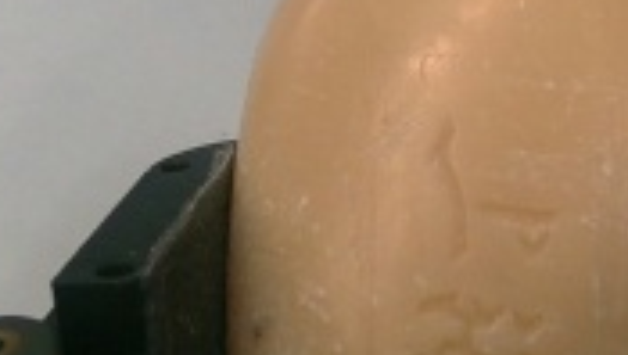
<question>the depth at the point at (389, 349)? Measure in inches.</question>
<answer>Its depth is about 3.0 inches.</answer>
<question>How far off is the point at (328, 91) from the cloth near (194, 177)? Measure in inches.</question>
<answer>I don't see any cloth in this image.</answer>
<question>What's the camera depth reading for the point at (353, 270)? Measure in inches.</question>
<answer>3.2 inches, roughly.</answer>
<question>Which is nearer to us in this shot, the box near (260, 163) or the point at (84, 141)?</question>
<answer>I don't see any box in this image.</answer>
